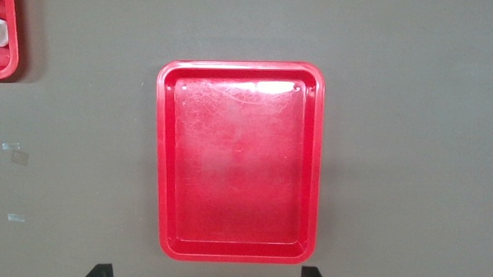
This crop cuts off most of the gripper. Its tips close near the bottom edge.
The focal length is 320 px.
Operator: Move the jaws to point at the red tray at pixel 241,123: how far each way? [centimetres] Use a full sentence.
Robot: The in-plane displacement between the gripper axis and the red tray at pixel 241,123 amounts to 3.1 centimetres to the right and 7.3 centimetres up.
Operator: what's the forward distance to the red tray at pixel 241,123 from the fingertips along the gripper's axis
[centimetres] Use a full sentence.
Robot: Along the tool axis, the red tray at pixel 241,123 sits beyond the tool tip by 38.4 centimetres.
